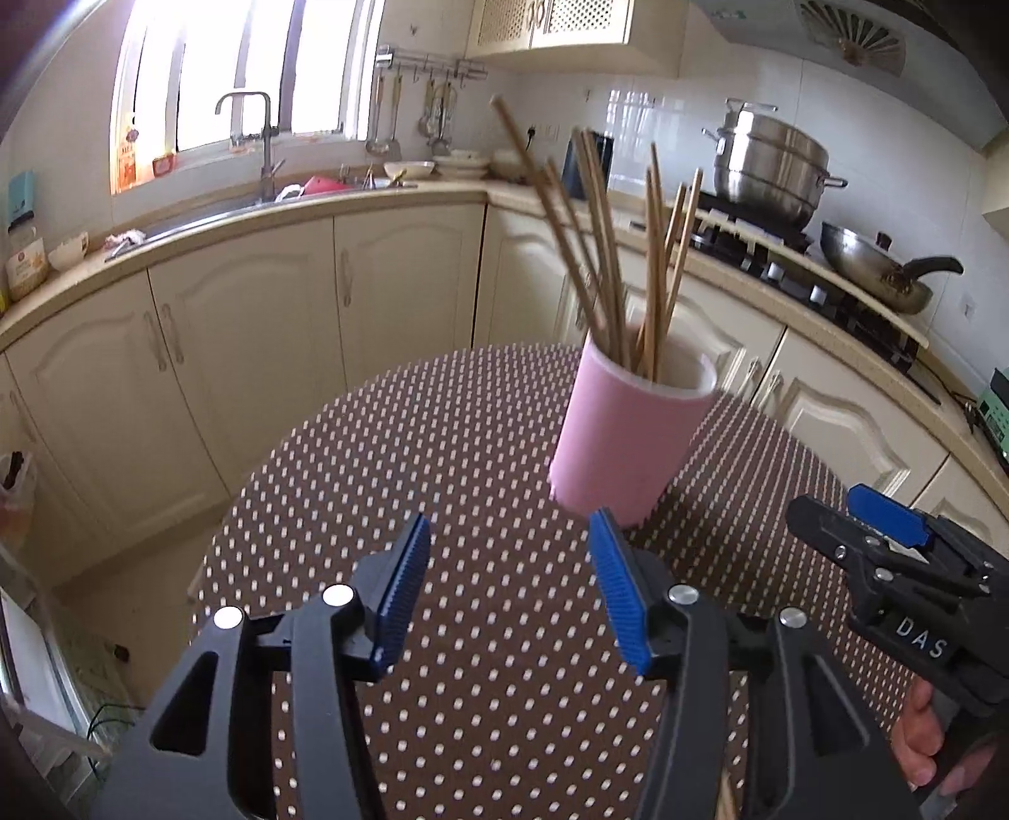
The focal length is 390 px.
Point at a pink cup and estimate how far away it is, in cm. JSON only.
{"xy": [629, 428], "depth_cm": 19.8}
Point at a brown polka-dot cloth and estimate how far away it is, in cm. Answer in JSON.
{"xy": [513, 707], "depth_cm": 15.3}
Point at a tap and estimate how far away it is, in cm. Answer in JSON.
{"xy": [268, 192], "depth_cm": 84.0}
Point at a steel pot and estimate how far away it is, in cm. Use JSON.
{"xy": [769, 166], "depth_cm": 55.1}
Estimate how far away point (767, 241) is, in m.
0.59
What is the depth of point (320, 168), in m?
1.00
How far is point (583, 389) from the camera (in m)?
0.21
